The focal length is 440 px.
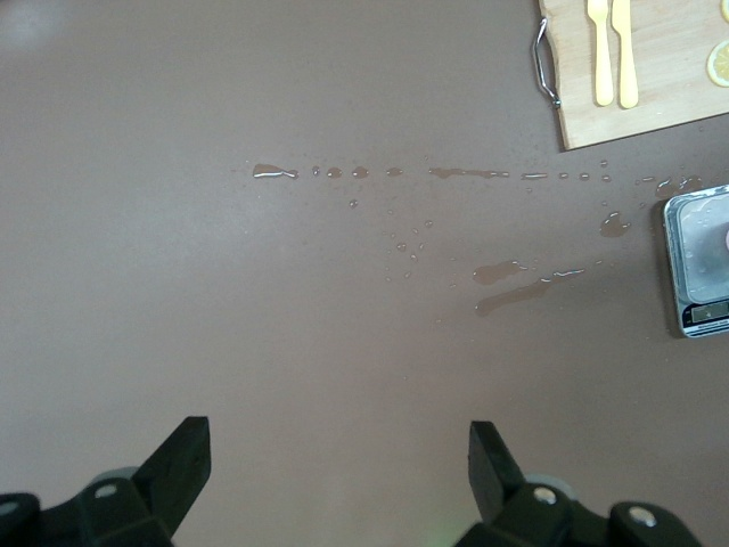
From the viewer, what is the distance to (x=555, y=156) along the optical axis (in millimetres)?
611

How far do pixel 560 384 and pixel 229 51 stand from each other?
0.671 meters

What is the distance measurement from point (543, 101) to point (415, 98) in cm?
17.6

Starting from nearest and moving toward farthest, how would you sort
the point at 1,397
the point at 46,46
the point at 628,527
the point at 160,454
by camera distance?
the point at 628,527 → the point at 160,454 → the point at 46,46 → the point at 1,397

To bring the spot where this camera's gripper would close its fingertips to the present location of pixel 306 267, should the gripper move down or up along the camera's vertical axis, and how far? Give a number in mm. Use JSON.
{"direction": "up", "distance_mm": 78}

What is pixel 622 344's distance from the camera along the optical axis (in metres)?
0.647

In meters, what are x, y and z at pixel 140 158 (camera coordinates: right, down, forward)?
(-0.321, -0.169, 0.619)

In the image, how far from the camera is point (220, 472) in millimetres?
682

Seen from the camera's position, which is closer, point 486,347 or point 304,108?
point 304,108

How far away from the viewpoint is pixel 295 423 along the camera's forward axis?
26.36 inches

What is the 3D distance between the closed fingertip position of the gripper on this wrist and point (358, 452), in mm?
550

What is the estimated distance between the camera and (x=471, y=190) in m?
0.620

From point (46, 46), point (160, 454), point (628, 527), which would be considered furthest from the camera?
point (46, 46)

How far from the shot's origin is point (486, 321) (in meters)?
0.645

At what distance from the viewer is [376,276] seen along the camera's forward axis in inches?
25.12

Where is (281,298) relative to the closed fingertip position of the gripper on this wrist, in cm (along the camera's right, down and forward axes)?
(-11.5, -3.4, 48.0)

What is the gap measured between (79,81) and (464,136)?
53.8cm

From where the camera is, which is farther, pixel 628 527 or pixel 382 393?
pixel 382 393

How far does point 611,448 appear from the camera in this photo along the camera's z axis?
0.668 metres

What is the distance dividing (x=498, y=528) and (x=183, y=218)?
62.7cm

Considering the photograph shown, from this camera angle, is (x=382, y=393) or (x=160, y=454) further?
(x=382, y=393)

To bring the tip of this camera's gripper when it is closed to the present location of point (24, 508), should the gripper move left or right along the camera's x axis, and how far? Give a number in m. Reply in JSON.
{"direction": "left", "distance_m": 0.069}

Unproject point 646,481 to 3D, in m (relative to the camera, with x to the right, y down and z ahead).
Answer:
(0.428, 0.312, 0.673)

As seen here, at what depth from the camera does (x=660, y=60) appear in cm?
57.8

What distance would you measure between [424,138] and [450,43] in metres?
0.129

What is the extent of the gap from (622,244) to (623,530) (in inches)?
24.64

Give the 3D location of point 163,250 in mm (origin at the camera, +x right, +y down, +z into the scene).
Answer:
(-296, -41, 636)
